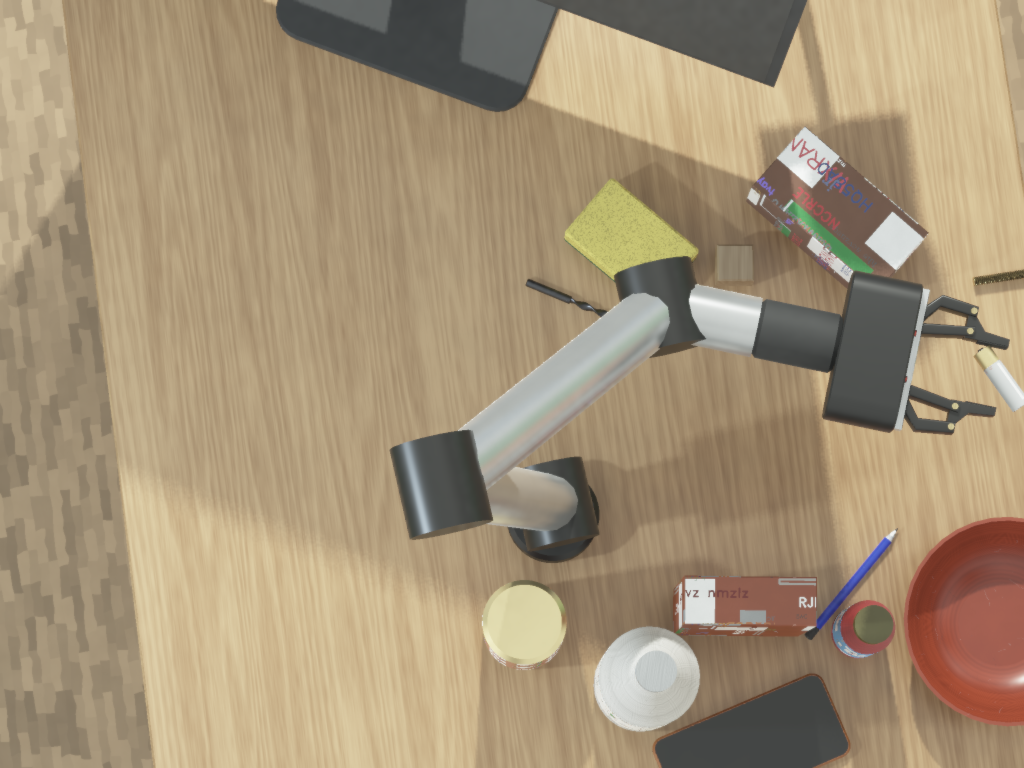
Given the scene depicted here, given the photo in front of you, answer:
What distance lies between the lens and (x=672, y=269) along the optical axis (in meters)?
2.54

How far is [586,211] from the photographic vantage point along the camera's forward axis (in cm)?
288.0

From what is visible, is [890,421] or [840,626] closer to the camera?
[890,421]

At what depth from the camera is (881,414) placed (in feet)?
8.31

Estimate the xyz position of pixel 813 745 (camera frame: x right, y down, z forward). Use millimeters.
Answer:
(244, 292, 2855)

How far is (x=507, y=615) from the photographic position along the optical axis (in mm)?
2753

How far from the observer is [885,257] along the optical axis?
2.83m

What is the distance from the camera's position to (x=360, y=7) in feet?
9.59

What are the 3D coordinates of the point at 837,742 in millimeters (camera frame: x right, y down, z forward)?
(263, 290, 2855)

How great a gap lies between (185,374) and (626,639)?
464 millimetres

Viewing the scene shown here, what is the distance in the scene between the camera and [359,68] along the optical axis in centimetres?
292.7

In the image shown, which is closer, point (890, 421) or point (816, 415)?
point (890, 421)

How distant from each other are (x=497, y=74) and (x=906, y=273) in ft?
1.23

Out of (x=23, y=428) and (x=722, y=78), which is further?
(x=23, y=428)

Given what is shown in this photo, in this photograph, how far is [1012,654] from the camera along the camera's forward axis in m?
2.87

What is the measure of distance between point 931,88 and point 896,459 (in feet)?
1.02

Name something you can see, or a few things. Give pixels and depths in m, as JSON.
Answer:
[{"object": "battery", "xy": [1000, 377], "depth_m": 2.549}]

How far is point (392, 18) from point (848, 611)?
62.0 cm
